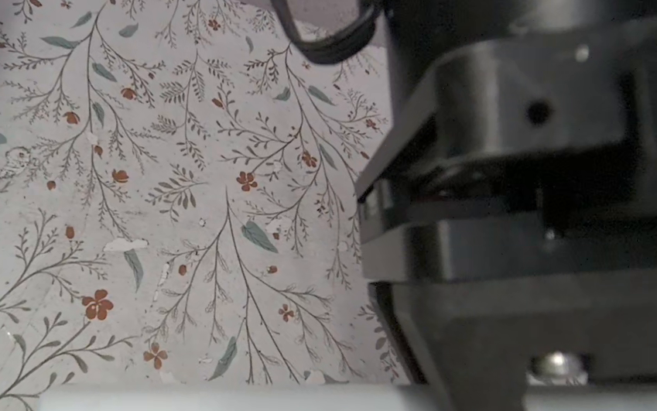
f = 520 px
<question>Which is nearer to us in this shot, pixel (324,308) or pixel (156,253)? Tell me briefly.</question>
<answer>The closer one is pixel (156,253).</answer>
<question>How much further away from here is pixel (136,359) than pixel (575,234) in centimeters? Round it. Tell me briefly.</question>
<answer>Depth difference is 20 centimeters.</answer>
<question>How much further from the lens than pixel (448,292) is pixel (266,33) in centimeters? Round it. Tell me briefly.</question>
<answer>I'd say 47 centimeters.</answer>
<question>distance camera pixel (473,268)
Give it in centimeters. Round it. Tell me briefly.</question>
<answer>Somewhere near 8 centimeters.</answer>
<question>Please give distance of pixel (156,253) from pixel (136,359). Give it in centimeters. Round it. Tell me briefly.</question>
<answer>Roughly 7 centimeters in a straight line.</answer>
